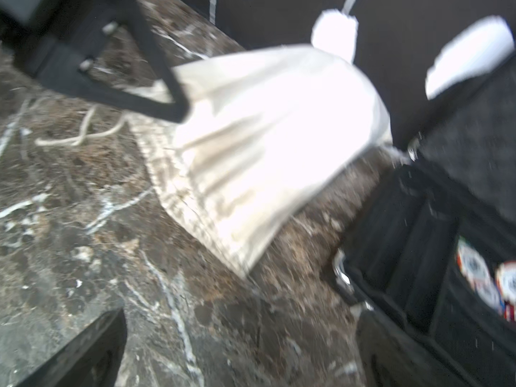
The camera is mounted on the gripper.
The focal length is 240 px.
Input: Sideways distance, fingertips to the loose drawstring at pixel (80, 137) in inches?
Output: 6.8 inches to the left.
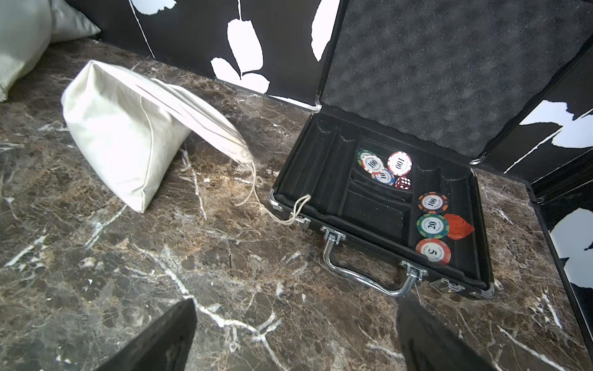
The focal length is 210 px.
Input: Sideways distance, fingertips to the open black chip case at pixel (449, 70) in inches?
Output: 8.7 inches to the right.
